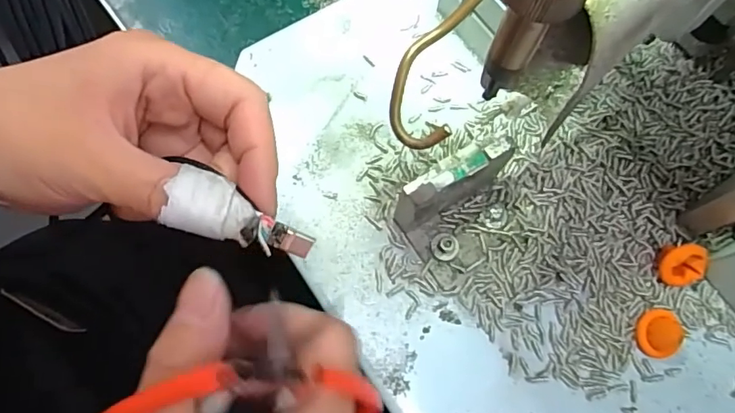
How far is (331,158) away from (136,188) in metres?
0.103

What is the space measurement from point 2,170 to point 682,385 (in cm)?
26.6

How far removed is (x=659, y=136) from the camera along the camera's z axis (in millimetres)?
255

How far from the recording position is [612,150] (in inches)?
9.83

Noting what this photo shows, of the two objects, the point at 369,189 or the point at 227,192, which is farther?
the point at 369,189

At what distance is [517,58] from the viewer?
0.136 metres

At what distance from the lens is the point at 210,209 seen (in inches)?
6.37

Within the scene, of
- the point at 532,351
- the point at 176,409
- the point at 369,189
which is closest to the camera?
the point at 176,409

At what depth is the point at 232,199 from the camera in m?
0.164

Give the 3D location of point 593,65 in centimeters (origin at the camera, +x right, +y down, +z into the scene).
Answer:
(6.2, -3.9, 14.3)

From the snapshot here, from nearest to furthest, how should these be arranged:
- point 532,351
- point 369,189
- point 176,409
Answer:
1. point 176,409
2. point 532,351
3. point 369,189

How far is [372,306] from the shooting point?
0.730 ft

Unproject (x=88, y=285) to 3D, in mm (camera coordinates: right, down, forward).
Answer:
(-210, 59, 392)

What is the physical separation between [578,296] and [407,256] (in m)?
0.076

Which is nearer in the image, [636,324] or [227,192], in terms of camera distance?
[227,192]

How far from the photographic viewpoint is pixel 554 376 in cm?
21.7

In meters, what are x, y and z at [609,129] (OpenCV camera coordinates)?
(0.118, -0.037, 0.254)

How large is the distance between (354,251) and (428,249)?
0.108 ft

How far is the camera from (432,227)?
23.3cm

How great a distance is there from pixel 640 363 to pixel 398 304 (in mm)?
105

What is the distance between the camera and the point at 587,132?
253mm

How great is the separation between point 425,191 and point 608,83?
13.3cm

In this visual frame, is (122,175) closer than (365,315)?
Yes
